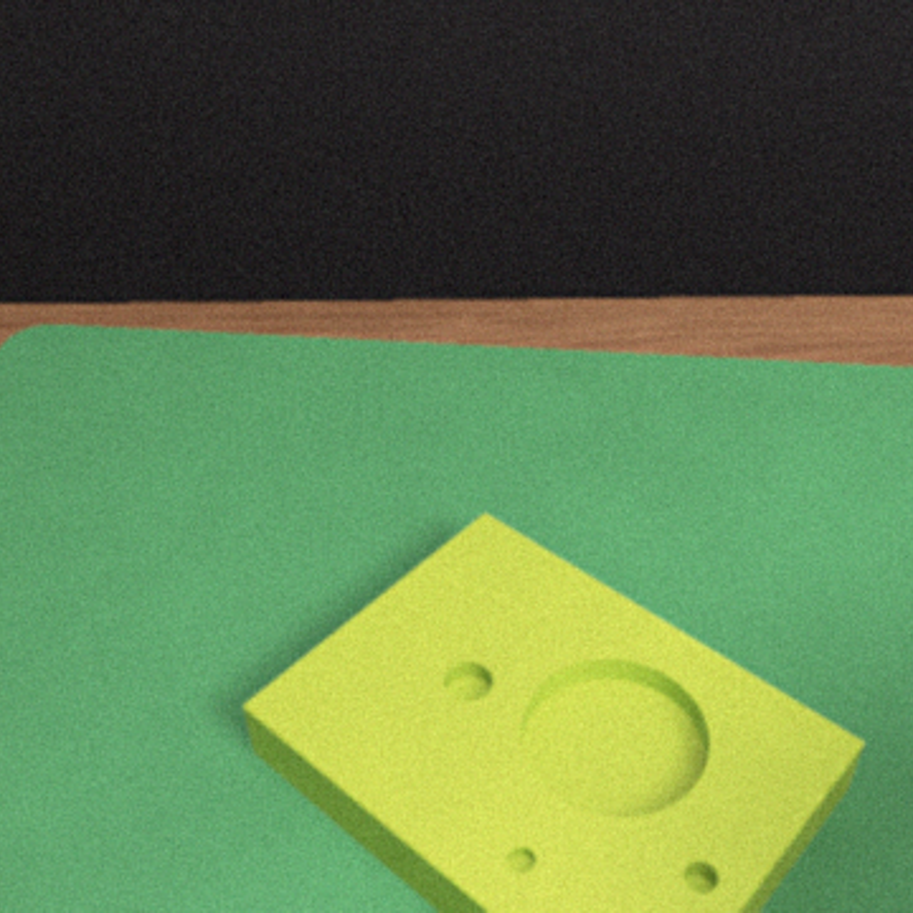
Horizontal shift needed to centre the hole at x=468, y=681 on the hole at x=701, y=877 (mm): 68
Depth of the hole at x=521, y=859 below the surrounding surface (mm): 3
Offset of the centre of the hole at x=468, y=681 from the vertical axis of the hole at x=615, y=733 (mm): 36
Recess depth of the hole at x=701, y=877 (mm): 6
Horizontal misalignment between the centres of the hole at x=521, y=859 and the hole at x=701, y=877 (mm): 36
